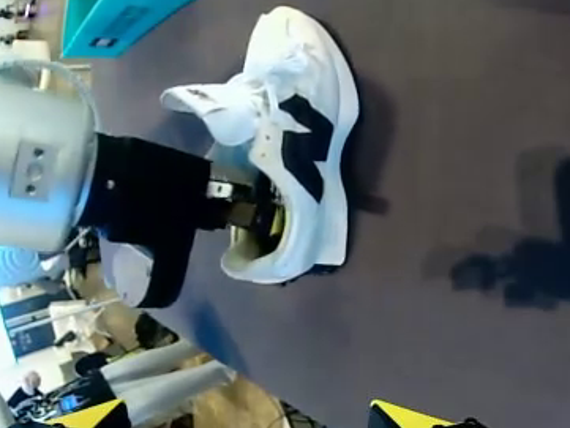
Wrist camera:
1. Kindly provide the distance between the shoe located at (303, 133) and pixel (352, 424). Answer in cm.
The actual distance between the shoe located at (303, 133) and pixel (352, 424) is close to 34.7 cm.
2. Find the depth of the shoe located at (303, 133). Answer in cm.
The range from the camera to the shoe located at (303, 133) is 28.9 cm.
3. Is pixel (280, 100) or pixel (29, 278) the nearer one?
From the camera's viewpoint, the closer of pixel (280, 100) and pixel (29, 278) is pixel (280, 100).
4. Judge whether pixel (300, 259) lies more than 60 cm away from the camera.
No.
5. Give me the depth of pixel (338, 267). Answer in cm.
Along the camera's viewing axis, pixel (338, 267) is 35.7 cm out.
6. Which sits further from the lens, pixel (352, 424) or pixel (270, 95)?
Between pixel (270, 95) and pixel (352, 424), the greater distance from the camera belongs to pixel (352, 424).
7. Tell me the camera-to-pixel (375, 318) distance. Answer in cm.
Seen from the camera, pixel (375, 318) lies at a depth of 33.0 cm.
